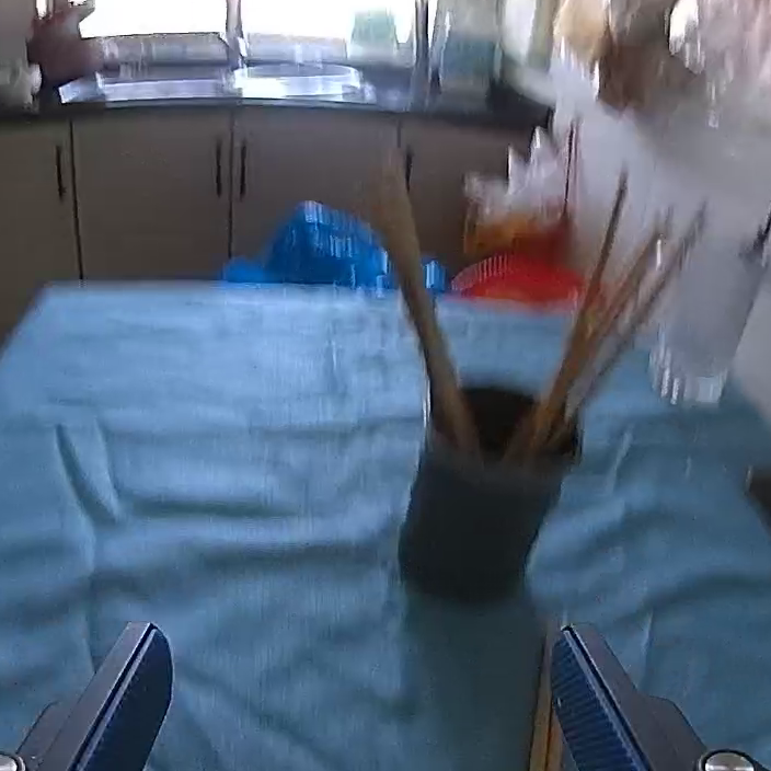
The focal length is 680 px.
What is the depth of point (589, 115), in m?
1.173
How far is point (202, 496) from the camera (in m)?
0.407
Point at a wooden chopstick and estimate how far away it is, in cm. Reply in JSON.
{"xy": [395, 219], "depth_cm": 28.8}
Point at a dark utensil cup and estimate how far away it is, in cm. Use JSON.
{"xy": [474, 515], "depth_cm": 32.4}
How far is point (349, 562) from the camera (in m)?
0.379
